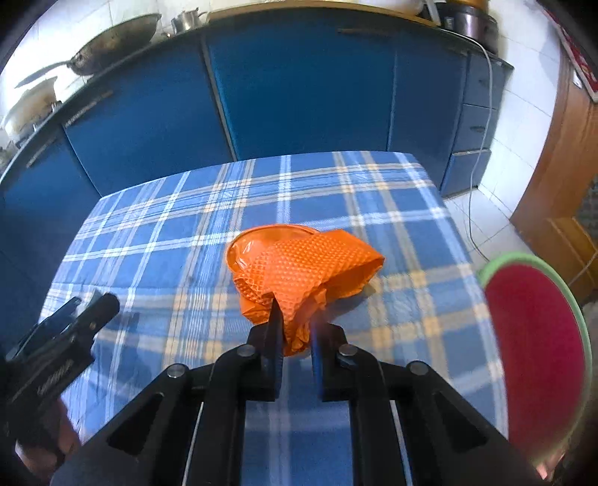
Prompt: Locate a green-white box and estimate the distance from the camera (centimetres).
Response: no green-white box in this image

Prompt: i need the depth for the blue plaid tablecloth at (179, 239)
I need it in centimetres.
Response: 21.7

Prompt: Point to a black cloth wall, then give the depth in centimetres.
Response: no black cloth wall visible

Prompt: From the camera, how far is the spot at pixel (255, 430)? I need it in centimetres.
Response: 10.6

